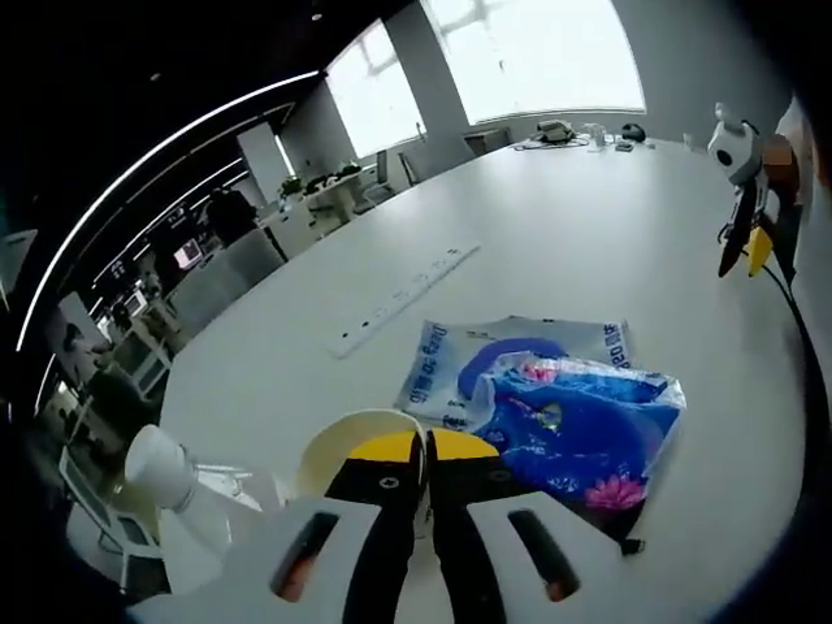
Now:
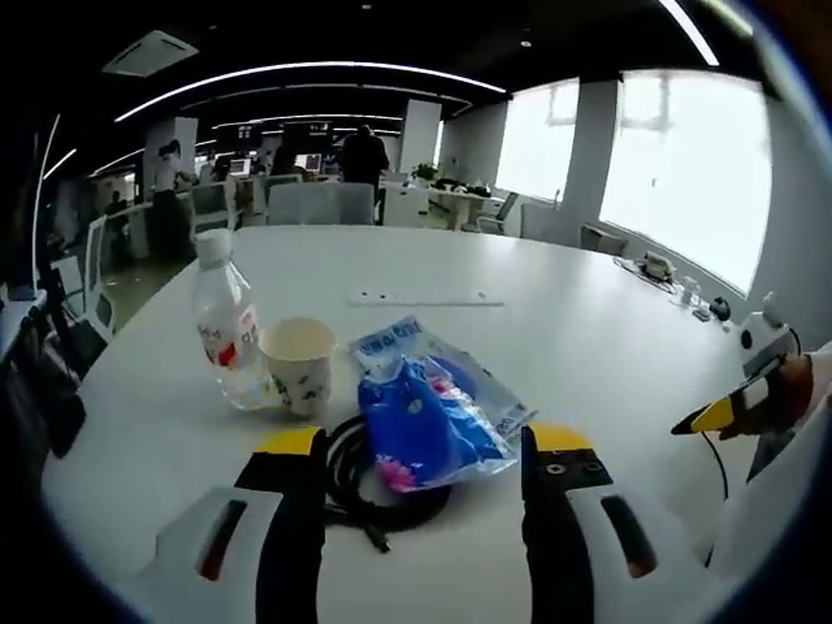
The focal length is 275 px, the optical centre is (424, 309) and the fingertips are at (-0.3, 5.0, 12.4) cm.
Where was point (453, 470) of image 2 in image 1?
[663, 439]
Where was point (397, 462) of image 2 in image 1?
[612, 479]
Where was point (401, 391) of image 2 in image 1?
[522, 415]
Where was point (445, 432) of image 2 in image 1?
[617, 412]
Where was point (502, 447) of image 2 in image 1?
[647, 378]
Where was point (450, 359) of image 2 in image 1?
[505, 335]
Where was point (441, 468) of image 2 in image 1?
[648, 448]
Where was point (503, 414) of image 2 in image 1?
[604, 347]
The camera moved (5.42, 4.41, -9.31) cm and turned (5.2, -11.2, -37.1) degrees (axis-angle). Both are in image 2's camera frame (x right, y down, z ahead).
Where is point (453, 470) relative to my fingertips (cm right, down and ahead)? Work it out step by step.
Same point in image 1: (663, 439)
Lens distortion: too large to triangulate
Depth by eye ~ 15.7 cm
Right of the camera ~ 1.9 cm
Down from the camera ~ 10.5 cm
From the fingertips = (right, down, depth) - fingertips = (1.9, 10.5, 15.7) - (-0.3, 5.0, 12.4) = (2.2, 5.5, 3.3) cm
Between the fingers? no
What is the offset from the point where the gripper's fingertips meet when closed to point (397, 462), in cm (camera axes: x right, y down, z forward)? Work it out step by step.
Same point in image 1: (612, 479)
Lens distortion: too large to triangulate
Depth by eye ~ 17.3 cm
Right of the camera ~ -1.9 cm
Down from the camera ~ 10.8 cm
From the fingertips = (right, down, depth) - fingertips = (-1.9, 10.8, 17.3) - (-0.3, 5.0, 12.4) = (-1.6, 5.8, 4.9) cm
Between the fingers? no
